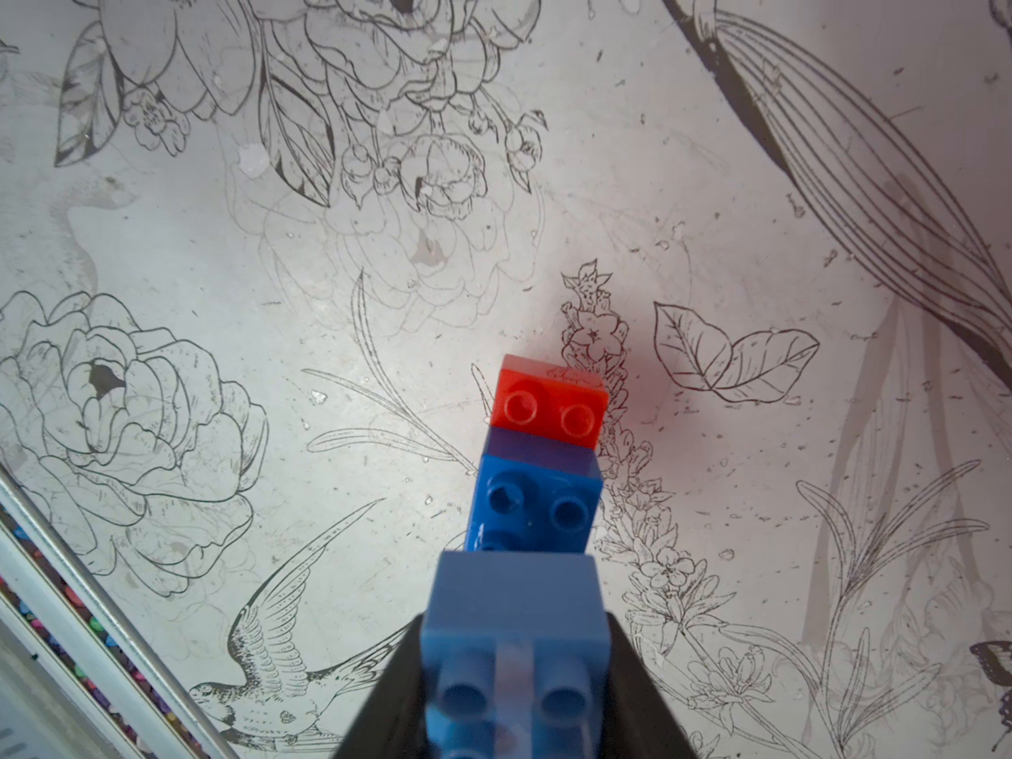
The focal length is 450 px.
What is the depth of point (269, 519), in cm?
20.8
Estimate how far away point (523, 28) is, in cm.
15.1
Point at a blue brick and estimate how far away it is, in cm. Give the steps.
Pixel: (538, 484)
Edge pixels: (475, 487), (594, 513)
Span in the image = √((594 − 475)² + (513 − 487)²) = 122 px
True span ≈ 3.0 cm
Depth = focal length × true span / span in the image = 450 × 3.0 / 122 = 11.1 cm
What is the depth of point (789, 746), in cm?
23.0
